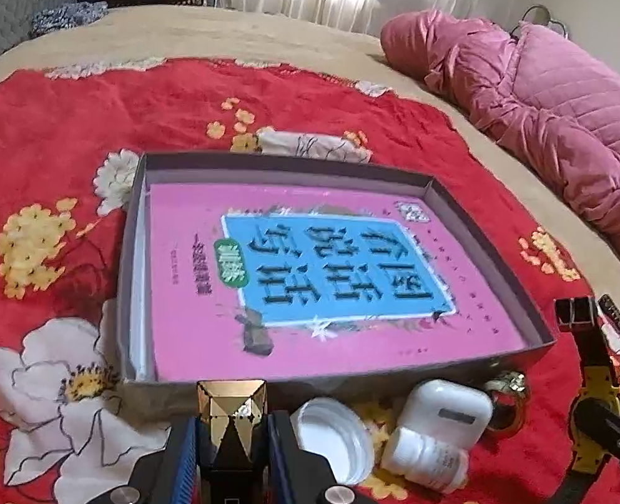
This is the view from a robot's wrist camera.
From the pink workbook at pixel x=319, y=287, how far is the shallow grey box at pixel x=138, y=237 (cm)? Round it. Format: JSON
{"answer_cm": 13}
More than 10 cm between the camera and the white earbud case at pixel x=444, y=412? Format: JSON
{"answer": true}
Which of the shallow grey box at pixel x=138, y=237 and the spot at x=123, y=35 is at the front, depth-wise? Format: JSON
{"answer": "shallow grey box at pixel x=138, y=237"}
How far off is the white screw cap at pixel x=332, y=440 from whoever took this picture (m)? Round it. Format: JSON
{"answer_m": 0.18}
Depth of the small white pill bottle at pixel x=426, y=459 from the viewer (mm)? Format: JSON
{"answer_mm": 176}
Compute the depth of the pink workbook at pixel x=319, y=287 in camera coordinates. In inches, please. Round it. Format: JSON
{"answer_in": 10}
